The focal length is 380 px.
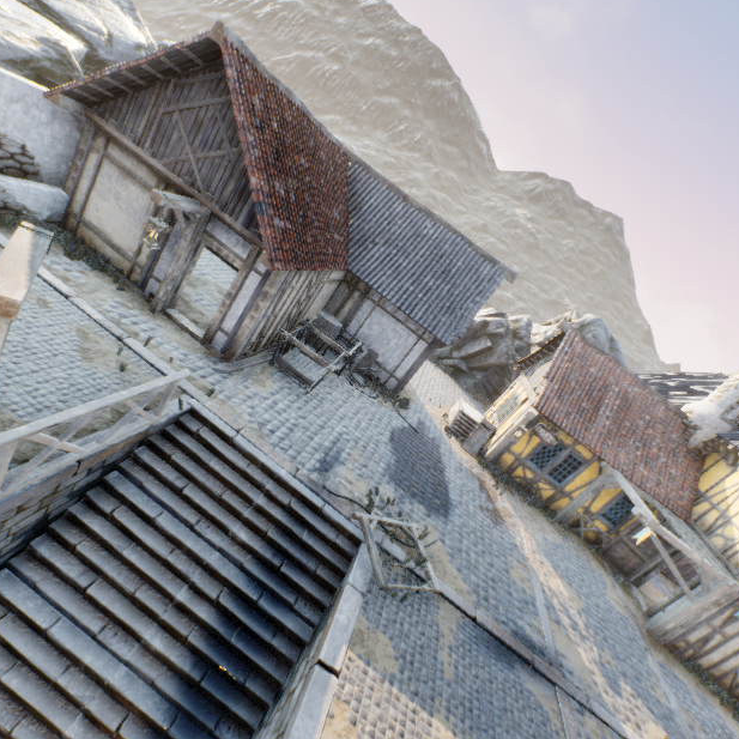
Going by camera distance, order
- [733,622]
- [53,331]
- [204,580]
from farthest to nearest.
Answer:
[733,622] > [53,331] > [204,580]

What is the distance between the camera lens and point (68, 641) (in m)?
5.67

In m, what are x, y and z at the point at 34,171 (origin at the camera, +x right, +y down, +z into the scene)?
(-7.91, -4.67, 9.06)

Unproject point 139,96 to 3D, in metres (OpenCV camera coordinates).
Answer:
(-4.95, -5.89, 8.24)

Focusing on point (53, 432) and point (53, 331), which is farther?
point (53, 331)

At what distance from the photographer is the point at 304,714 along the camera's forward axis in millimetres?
4725

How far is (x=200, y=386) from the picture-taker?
27.5 ft

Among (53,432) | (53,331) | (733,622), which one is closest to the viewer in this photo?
(53,432)

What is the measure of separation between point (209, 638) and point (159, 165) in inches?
369

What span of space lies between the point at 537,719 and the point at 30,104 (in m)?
15.7

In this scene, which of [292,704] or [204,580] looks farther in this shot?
[204,580]

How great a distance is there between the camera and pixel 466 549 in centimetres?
950

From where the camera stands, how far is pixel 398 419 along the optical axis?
1316cm

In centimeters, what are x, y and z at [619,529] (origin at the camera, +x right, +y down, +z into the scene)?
(926, 591, 1414)

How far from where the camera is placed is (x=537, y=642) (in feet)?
27.3

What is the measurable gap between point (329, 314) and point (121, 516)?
29.3 feet

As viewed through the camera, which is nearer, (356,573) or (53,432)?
(53,432)

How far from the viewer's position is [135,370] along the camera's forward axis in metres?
7.61

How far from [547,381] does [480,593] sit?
796cm

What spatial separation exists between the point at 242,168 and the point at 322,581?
842 centimetres

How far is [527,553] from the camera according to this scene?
11.1 meters

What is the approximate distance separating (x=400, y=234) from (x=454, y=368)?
35.7ft

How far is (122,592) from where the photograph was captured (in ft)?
20.3
